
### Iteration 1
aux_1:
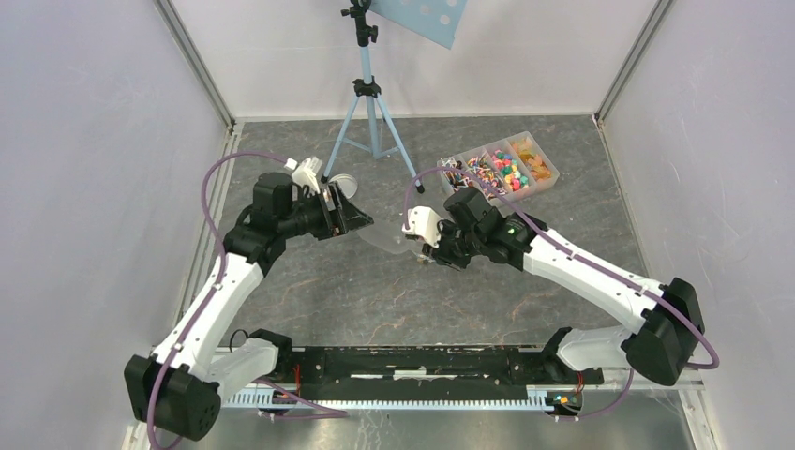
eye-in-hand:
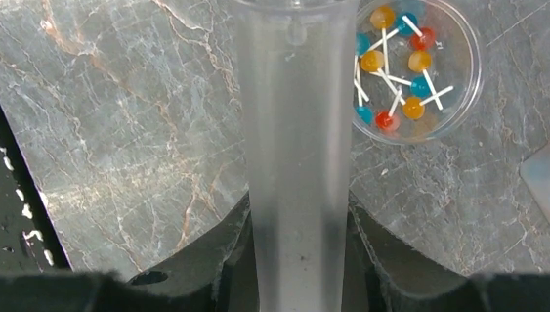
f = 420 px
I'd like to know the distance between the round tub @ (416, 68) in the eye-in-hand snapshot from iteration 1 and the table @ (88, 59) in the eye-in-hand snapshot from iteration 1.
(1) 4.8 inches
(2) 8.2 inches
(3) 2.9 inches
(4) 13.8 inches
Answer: (2)
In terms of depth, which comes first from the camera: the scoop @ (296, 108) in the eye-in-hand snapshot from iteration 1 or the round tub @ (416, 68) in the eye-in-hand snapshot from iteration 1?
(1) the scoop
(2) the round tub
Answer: (1)

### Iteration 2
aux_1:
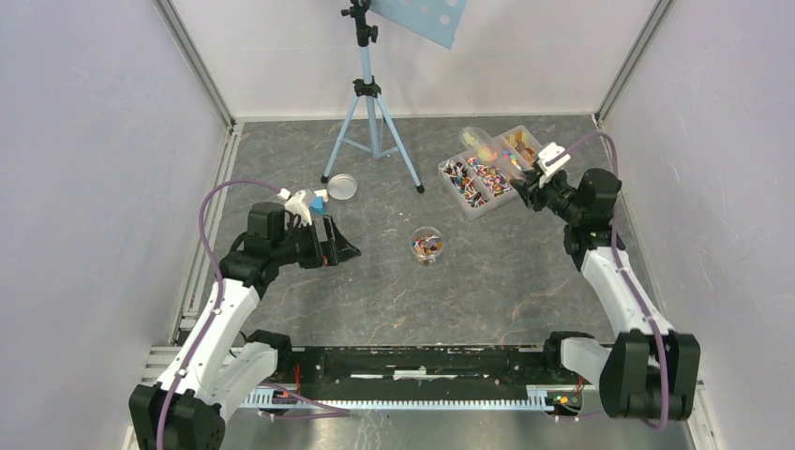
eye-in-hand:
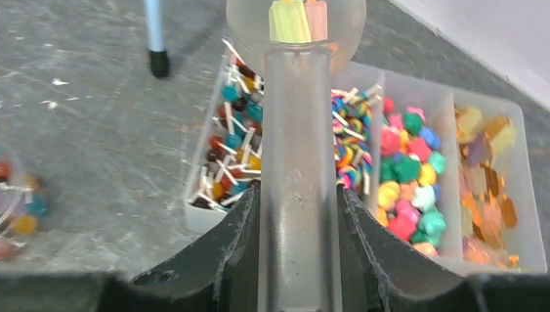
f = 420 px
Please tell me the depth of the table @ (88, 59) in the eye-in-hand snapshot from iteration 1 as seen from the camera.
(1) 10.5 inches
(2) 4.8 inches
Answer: (1)
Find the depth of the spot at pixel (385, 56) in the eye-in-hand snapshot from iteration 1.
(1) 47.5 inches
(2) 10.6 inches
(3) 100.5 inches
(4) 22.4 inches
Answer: (2)
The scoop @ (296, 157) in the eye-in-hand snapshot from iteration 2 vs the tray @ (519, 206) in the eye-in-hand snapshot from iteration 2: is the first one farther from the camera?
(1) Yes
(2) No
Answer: (2)
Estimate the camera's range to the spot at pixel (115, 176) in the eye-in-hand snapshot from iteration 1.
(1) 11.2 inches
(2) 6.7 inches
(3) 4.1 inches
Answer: (1)
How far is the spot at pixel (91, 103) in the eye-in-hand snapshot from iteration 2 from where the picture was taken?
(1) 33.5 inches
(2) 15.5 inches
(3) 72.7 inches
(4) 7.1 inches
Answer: (2)
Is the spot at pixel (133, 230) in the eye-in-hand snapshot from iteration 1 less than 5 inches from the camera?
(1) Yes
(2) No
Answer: (2)
